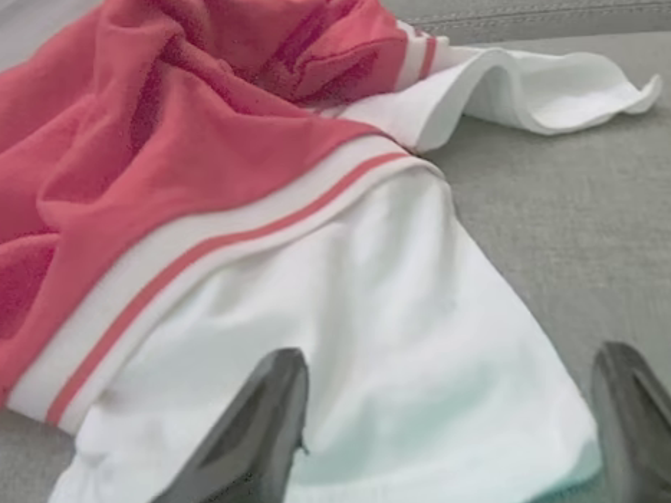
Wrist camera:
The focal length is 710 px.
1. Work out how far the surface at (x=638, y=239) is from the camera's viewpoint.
About 19.9 centimetres.
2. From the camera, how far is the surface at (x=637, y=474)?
About 7.7 centimetres.
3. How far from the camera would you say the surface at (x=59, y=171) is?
About 20.1 centimetres.
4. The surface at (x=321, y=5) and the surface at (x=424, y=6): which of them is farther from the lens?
The surface at (x=424, y=6).
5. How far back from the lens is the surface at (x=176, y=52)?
About 22.3 centimetres.
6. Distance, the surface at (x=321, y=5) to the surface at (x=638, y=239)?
About 14.4 centimetres.
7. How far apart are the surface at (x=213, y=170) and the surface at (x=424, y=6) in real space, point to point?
About 36.8 centimetres.
